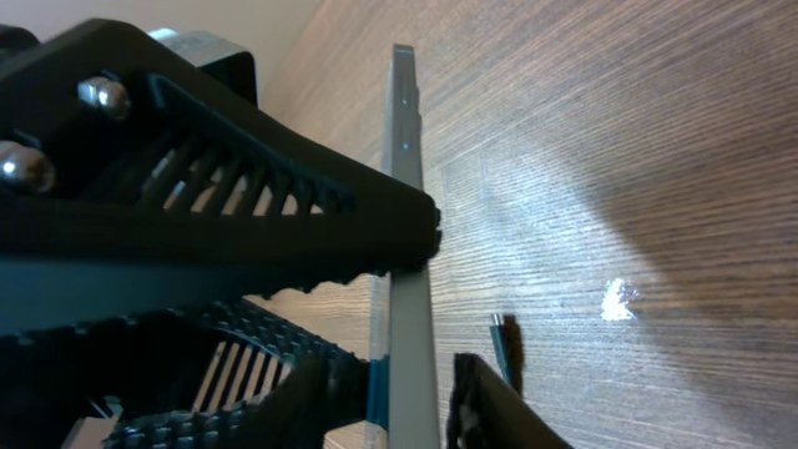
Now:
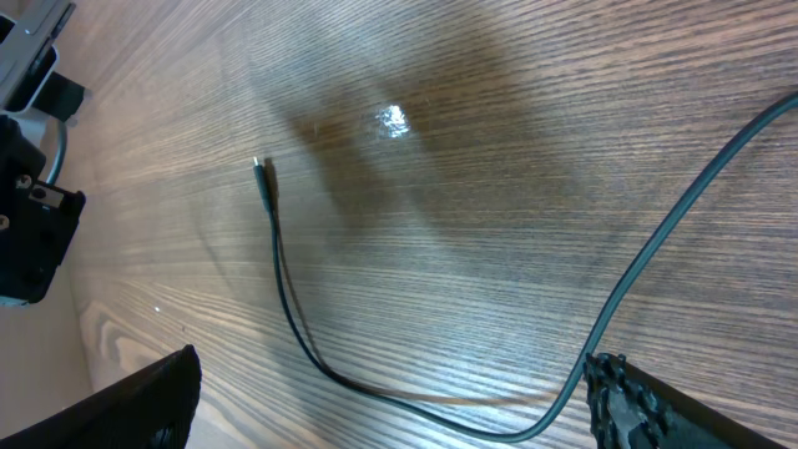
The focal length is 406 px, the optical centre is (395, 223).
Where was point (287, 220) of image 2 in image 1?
[538, 406]
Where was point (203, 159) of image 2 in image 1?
hidden
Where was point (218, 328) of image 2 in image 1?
out of view
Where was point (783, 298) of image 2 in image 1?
out of view
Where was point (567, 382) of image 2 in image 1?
out of view
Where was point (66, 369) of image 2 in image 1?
out of view
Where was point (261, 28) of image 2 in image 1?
[510, 158]
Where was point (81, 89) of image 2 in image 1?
moved
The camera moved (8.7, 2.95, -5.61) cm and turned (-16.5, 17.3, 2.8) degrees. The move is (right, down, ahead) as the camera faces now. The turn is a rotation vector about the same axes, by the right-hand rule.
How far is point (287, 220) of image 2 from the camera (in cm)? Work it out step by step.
In image 1: (538, 406)
Lens distortion: small
Without the rotation = (538, 406) rotated by (16.5, -17.3, -2.8) degrees = (408, 268)
Shift in x = 408 - 287 = 121 px
Pixels from centre = 408 - 395 = 13 px
Depth = (focal length * move right - pixels from centre * move ahead) / shift = (406 * 8.7 - 13 * (-5.61)) / 121 = (3532.2 - (-72.93)) / 121 = 3605.13 / 121 = 29.8 cm
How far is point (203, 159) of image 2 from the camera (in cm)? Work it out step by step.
In image 1: hidden, so can't triangulate
Estimated depth: about 35.7 cm
